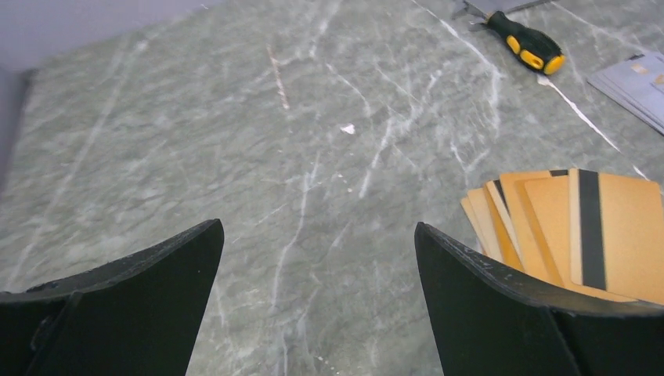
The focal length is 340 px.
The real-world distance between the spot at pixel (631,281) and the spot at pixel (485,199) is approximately 93 millimeters.
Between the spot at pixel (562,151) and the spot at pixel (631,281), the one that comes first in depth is the spot at pixel (631,281).
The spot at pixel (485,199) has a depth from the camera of 240 millimeters.
